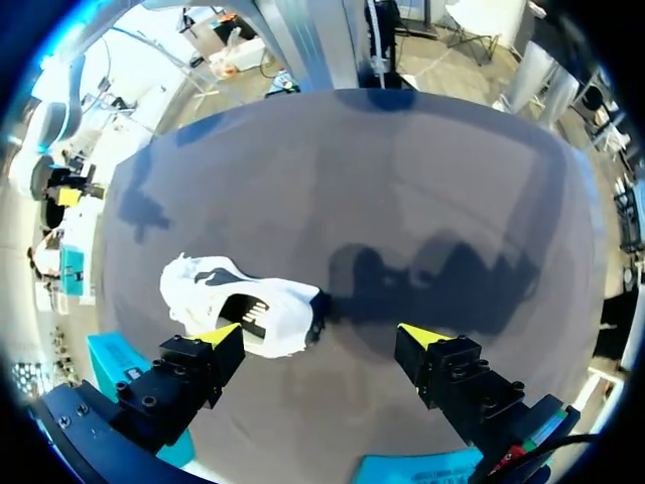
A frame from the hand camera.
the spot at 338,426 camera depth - 24.6 cm
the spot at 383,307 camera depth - 25.9 cm
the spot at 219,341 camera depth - 8.3 cm
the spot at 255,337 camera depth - 24.7 cm
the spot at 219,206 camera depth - 34.2 cm
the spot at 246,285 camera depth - 22.4 cm
